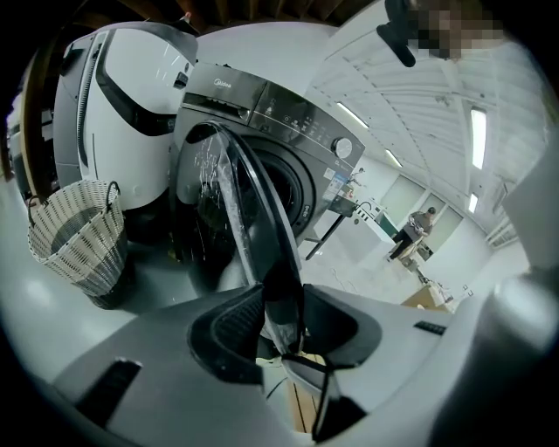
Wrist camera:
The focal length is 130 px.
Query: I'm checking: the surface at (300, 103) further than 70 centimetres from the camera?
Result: no
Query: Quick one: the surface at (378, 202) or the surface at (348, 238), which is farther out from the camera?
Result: the surface at (378, 202)
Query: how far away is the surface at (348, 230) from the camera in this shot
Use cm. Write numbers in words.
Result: two hundred twenty-eight centimetres
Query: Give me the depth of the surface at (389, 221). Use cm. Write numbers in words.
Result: four hundred twenty-two centimetres
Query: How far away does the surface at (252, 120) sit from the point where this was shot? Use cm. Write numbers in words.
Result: twenty-nine centimetres
